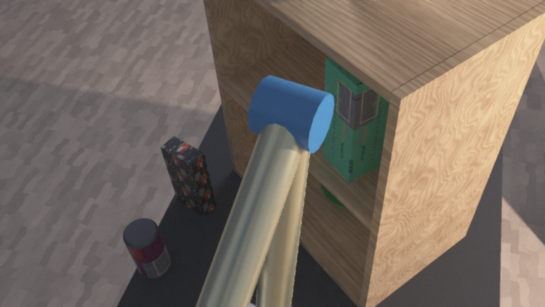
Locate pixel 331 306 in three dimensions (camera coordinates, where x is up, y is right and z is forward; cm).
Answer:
(-28.5, 11.0, 98.1)

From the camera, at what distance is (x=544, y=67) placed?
2626mm

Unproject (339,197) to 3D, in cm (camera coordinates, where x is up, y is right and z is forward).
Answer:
(-6.7, 10.3, 81.5)

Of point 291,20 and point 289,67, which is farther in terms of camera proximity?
point 289,67

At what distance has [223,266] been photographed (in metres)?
0.474

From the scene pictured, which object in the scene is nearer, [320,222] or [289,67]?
[289,67]

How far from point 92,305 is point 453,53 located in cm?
170.4

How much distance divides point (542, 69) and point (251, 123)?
2545 mm

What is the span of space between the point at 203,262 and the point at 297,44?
1.568ft

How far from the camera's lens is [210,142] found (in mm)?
1274

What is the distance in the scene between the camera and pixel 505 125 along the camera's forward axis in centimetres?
81.1

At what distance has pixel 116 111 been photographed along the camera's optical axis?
259.4cm

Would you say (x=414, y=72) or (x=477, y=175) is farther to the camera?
(x=477, y=175)

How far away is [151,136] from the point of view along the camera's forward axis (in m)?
2.470

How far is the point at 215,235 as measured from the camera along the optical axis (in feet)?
3.605

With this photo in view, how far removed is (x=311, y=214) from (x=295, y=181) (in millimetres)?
572

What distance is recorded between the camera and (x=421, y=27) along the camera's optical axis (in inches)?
25.51
